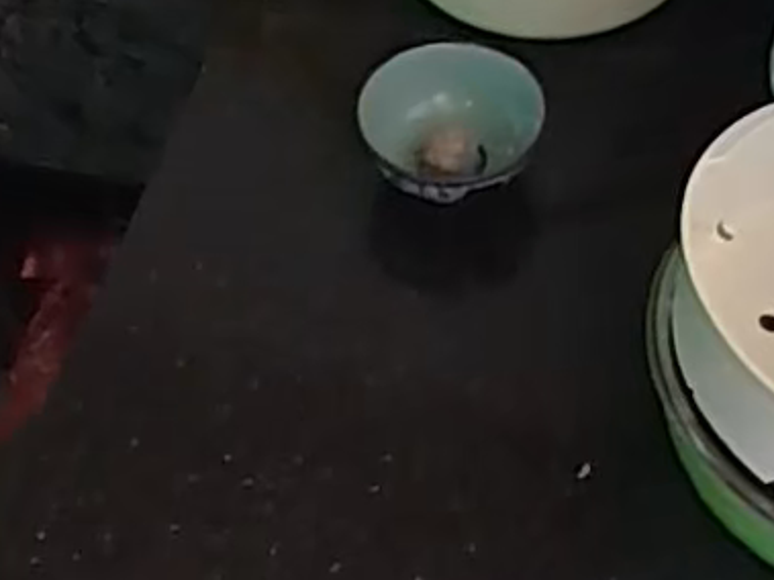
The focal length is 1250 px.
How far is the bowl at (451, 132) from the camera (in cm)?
72.4
